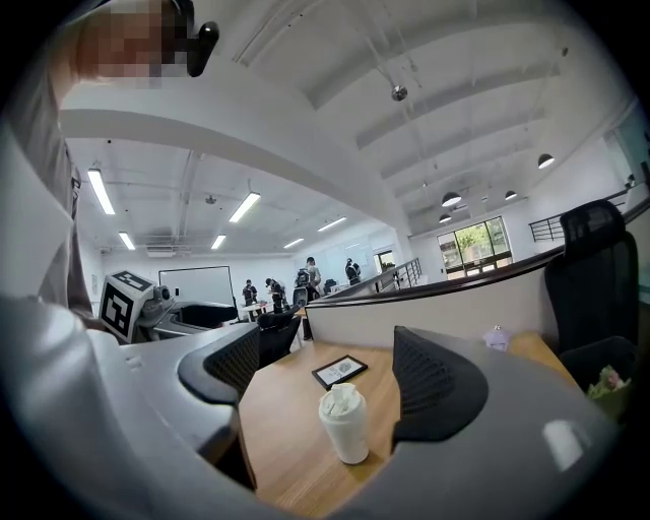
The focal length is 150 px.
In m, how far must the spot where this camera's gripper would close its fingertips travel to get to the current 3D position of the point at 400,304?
0.684

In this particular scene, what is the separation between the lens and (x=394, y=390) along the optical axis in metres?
0.380

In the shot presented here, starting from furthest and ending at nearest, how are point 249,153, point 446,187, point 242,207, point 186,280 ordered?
1. point 446,187
2. point 242,207
3. point 186,280
4. point 249,153

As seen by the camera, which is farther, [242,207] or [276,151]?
[242,207]

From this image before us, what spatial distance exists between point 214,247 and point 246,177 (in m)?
2.572

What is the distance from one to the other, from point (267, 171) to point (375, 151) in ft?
10.253

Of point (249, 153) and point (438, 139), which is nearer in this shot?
point (249, 153)

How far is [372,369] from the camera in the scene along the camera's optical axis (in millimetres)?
538

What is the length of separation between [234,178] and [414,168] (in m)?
4.829

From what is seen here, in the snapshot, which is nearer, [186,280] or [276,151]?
[276,151]

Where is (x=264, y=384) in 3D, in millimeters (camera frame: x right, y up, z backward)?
(-270, -591, -542)

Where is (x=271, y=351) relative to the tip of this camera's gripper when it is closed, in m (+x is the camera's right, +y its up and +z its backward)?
(-0.407, -0.720, -0.946)

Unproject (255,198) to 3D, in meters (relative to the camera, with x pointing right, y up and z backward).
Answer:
(-1.271, 1.033, -2.599)

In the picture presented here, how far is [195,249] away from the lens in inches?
180.63

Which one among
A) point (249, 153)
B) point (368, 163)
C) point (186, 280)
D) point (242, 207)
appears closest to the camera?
point (249, 153)

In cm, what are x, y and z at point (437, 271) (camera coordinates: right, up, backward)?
(486.2, -74.9, -567.3)

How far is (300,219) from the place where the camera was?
5.960 metres

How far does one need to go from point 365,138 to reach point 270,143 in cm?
266.6

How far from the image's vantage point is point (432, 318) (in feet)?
1.842

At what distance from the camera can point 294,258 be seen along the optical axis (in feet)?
23.679

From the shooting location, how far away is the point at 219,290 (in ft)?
7.691

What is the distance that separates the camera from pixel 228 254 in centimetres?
548.3

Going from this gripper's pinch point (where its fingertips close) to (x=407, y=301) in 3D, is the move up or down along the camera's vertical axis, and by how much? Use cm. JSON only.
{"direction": "down", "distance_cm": 16.2}

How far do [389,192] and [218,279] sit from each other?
532.2 cm

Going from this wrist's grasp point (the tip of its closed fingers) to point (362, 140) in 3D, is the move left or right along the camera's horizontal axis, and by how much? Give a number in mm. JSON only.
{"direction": "right", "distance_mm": 824}

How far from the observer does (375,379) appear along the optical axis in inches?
18.43

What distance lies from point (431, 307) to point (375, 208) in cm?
257.2
